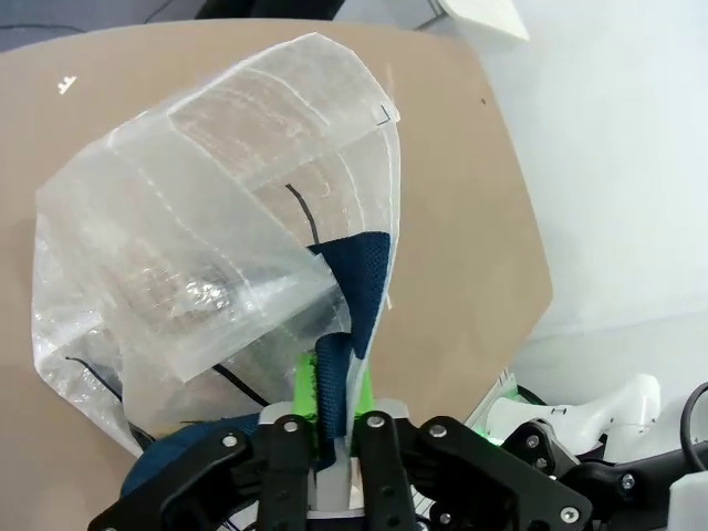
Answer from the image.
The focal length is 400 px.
Can you tell how far the spot at (173, 280) is from the camera?

13.6 cm

i need the depth for the spot at (529, 55)

113.8 cm

What's the camera's distance to the spot at (574, 162)?

113.9 cm

If you measured from the camera, would the spot at (472, 238) or the spot at (309, 261) be closer?

the spot at (309, 261)

Tell me how far into the scene the spot at (580, 300) sits, measured from the camera.

123.8 cm

What's the camera's distance to the spot at (48, 136)?

24.1 cm

